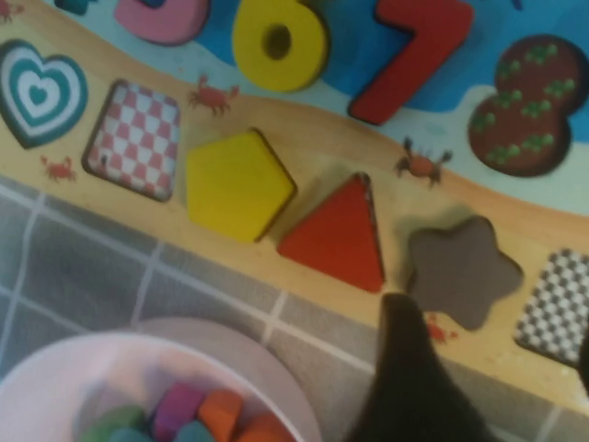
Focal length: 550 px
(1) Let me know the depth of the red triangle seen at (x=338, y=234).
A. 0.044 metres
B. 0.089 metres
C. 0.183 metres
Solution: C
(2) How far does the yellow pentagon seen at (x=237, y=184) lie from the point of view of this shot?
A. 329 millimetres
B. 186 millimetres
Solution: B
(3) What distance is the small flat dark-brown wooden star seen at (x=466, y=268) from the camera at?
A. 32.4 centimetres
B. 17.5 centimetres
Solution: B
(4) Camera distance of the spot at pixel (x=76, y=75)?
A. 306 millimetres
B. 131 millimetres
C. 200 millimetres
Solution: C
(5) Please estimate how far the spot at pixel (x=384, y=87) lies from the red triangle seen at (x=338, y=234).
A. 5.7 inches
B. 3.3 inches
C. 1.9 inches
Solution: C
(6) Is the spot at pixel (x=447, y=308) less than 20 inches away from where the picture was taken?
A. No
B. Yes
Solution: B
